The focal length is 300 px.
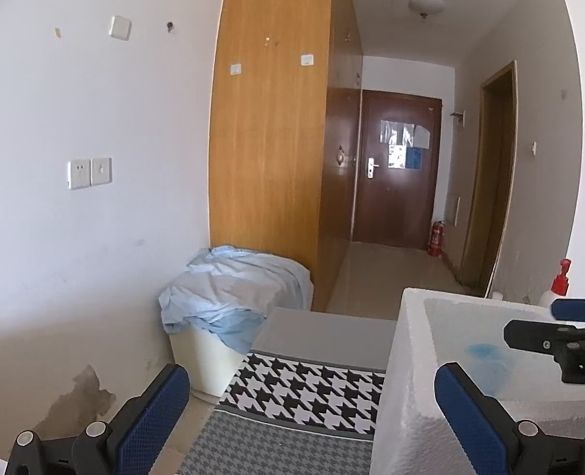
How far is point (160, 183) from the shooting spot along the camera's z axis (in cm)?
113.2

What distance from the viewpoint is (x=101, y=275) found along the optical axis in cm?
85.4

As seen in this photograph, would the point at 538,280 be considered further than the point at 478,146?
No

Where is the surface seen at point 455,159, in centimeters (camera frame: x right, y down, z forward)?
(190.2, -98.7, 307.3)

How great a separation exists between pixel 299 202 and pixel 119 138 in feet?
2.784

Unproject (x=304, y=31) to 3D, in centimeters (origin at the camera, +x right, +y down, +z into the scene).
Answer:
(4.0, -101.0, 119.1)

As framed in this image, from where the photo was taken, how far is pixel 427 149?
133.02 inches

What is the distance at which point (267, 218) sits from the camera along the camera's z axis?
4.807 feet

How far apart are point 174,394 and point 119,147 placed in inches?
41.06

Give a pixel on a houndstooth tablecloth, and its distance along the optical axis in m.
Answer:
(299, 430), 0.279 m

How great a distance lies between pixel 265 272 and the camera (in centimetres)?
130.4

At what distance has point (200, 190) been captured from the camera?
4.668ft

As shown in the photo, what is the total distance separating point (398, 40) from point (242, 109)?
8.117ft

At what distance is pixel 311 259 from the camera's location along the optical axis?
57.32 inches

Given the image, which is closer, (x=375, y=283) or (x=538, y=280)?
(x=538, y=280)

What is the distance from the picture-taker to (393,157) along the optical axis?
138.70 inches

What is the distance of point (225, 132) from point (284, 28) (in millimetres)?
615

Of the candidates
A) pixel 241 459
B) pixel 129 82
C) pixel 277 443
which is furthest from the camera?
pixel 129 82
